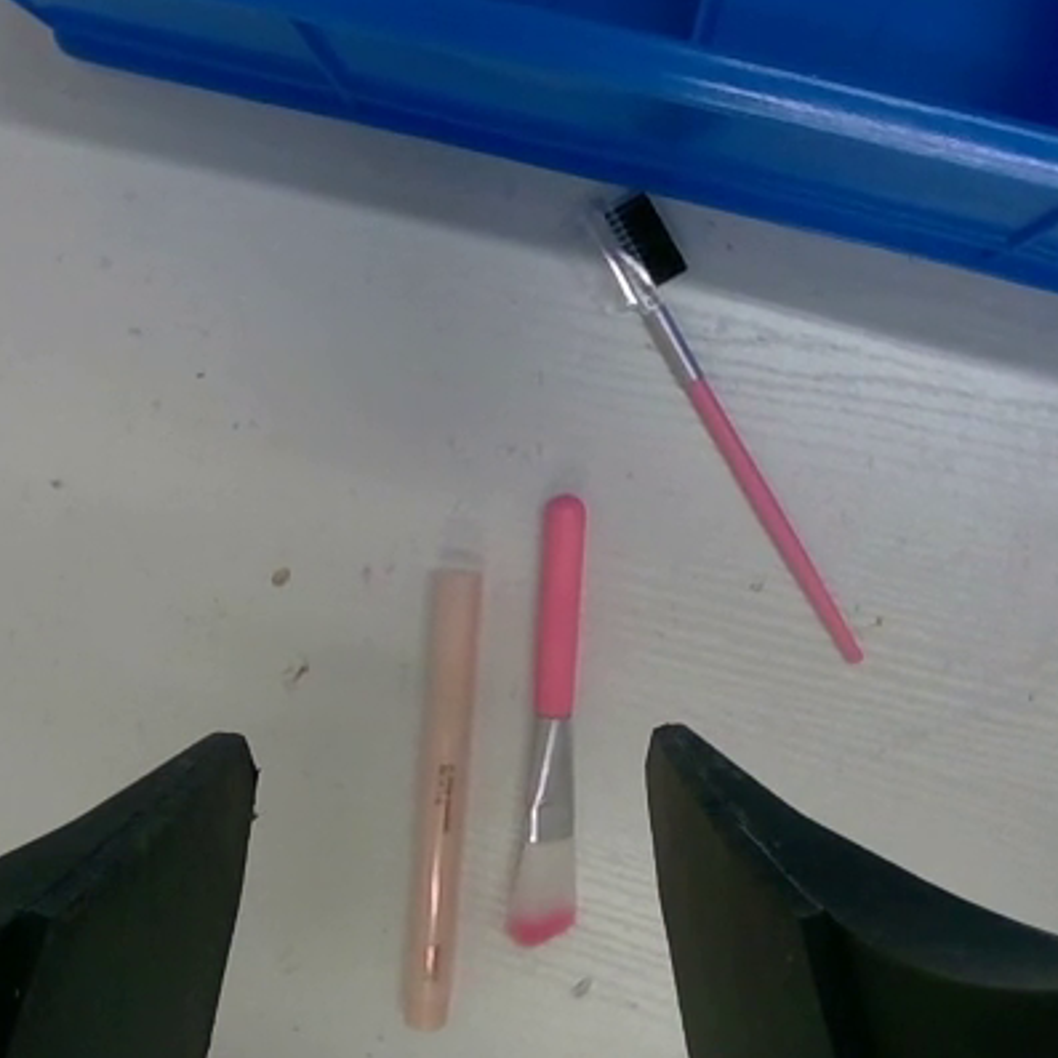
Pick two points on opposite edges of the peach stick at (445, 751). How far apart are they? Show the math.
Physical size ≈ 13.7 cm
Edge pixels: (426, 1030), (459, 557)
Size in pixels = √((459 - 426)² + (1030 - 557)²) = 474 px
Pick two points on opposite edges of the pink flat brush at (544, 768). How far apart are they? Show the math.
Physical size ≈ 12.4 cm
Edge pixels: (541, 945), (551, 500)
Size in pixels = √((551 - 541)² + (945 - 500)²) = 445 px
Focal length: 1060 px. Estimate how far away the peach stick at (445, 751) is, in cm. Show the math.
Depth = focal length · physical size / size in pixels = 1060 · 13.7 / 474 = 30.6 cm
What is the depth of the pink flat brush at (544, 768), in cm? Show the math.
Depth = focal length · physical size / size in pixels = 1060 · 12.4 / 445 = 29.5 cm
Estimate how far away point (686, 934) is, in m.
0.122
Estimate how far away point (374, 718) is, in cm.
29.5
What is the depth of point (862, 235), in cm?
25.6
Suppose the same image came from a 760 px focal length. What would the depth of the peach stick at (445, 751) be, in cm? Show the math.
Depth = focal length · physical size / size in pixels = 760 · 13.7 / 474 = 22.0 cm
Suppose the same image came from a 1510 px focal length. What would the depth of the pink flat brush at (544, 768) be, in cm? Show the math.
Depth = focal length · physical size / size in pixels = 1510 · 12.4 / 445 = 42.1 cm
